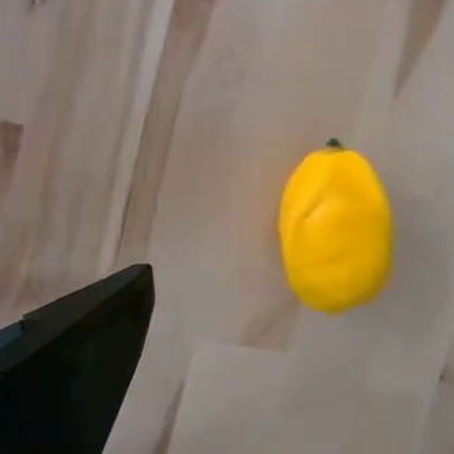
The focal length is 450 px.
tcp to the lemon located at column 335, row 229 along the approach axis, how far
5.6 centimetres
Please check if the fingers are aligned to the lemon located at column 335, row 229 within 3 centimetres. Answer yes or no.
yes
